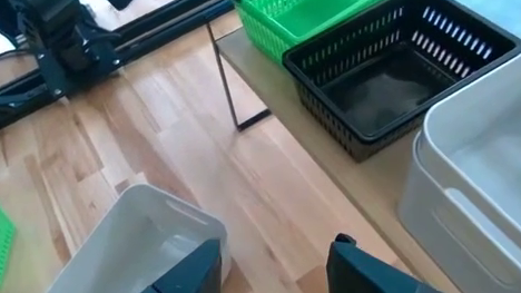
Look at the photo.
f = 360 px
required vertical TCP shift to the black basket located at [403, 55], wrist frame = up: 0.057 metres
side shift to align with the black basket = right: 0.152 metres
